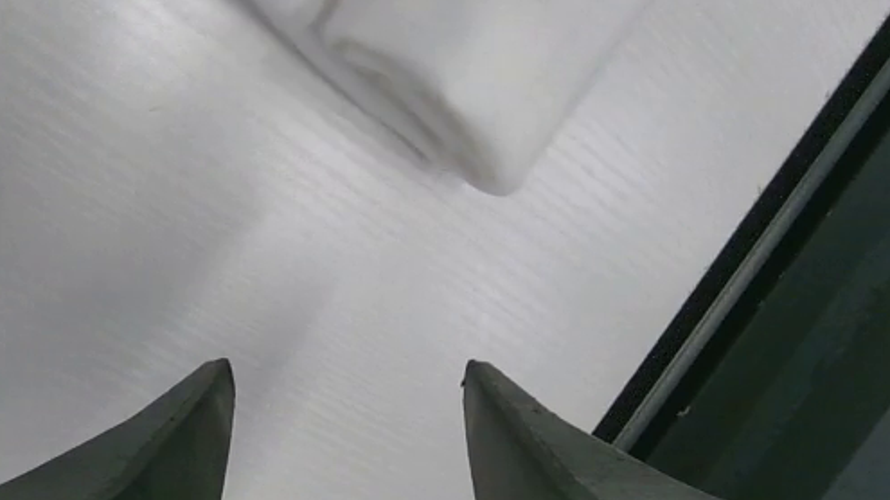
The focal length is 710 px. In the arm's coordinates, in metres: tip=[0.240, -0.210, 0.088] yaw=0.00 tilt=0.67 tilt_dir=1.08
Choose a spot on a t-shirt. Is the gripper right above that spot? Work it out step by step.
T-shirt: at (477, 13)
Where the gripper would land: (264, 292)
Offset right in the picture ≈ 0.055 m
Offset up in the picture ≈ 0.078 m
Picture right, in the arm's axes = (cos(yaw), sin(yaw)) = (cos(0.00), sin(0.00)) = (1.000, 0.000)
Picture up, in the arm's axes = (-sin(yaw), cos(yaw)) = (0.000, 1.000)
Move = offset right × picture right + offset up × picture up = 0.055 × (1.000, 0.000) + 0.078 × (0.000, 1.000) = (0.055, 0.078) m
Target = tip + move = (0.240, -0.210) + (0.055, 0.078) = (0.295, -0.132) m
Distance to move = √(0.055² + 0.078²) = 0.095 m
Lined up (within 0.02 m)? 0.095 ≥ 0.02, so no
